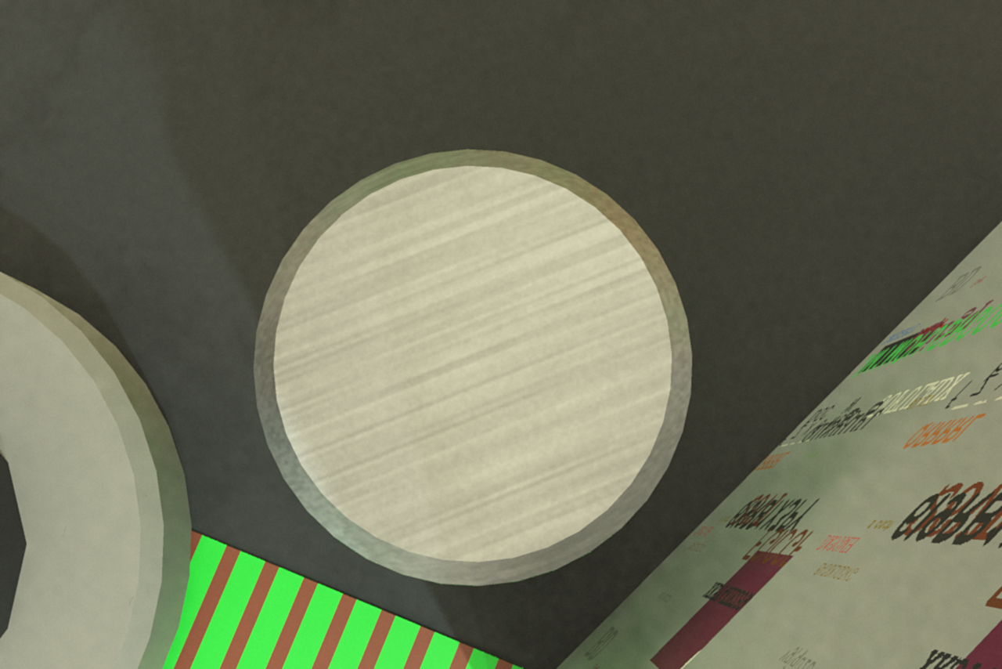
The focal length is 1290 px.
farther item, point (556,250) vs point (809,269): Point (809,269).
point (56,606) ↔ the can near (473,367) distance: 0.125 metres.
closer: the can near (473,367) or point (743,70): The can near (473,367).
shallower of point (531,370) and point (56,606): Point (531,370).
point (513,155) vs point (120,369) nearer camera: Point (513,155).
